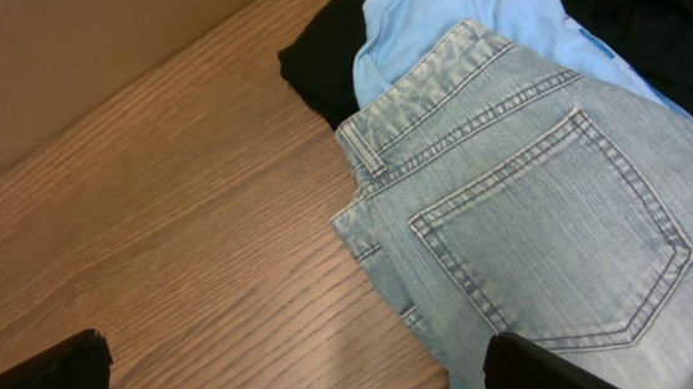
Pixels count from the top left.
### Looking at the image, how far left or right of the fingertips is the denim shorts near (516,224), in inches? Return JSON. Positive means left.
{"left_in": -5.5}

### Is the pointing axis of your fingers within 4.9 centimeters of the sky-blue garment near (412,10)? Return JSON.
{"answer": false}

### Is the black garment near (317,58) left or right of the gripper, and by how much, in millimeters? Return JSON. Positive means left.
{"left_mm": -16}

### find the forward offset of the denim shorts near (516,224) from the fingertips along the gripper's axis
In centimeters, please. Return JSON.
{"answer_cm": 15.6}

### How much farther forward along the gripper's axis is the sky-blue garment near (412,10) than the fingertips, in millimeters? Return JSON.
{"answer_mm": 278}

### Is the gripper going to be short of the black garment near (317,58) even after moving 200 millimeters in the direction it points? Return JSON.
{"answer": true}

